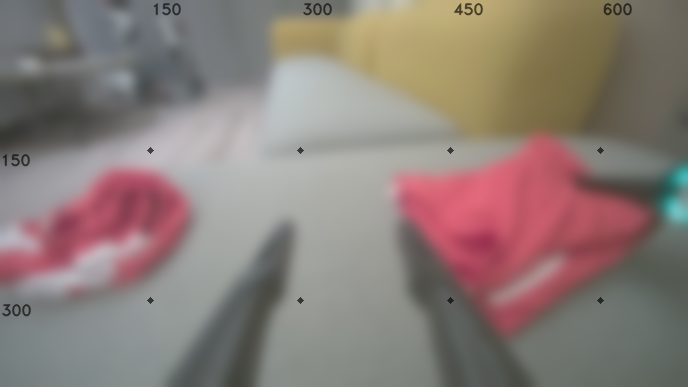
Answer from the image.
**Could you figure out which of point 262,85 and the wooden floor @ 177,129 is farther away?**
point 262,85

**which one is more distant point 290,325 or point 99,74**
point 99,74

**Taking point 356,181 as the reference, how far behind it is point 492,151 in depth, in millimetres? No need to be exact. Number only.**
89

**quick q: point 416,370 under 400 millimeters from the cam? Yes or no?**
yes

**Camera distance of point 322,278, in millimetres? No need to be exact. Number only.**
236

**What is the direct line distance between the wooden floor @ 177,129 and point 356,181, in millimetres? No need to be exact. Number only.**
1952

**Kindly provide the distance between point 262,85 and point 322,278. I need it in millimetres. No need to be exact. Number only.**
3474

